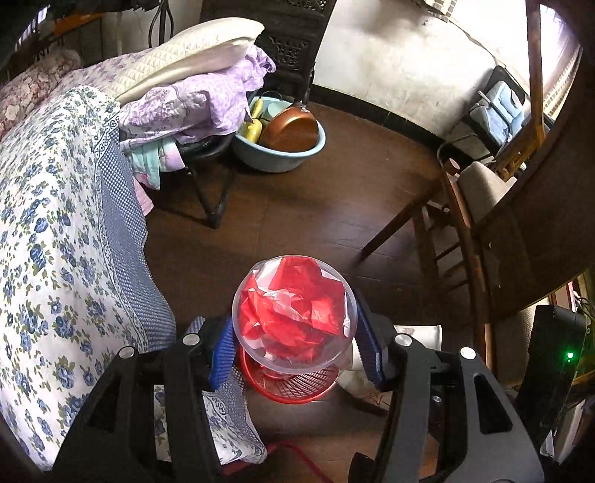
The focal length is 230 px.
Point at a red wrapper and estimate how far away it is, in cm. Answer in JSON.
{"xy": [317, 297], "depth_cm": 10.6}
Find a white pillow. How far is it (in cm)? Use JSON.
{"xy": [193, 56], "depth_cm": 29.1}
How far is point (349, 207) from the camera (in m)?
0.865
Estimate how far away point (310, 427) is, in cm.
45.2
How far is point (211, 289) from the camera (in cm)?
58.4
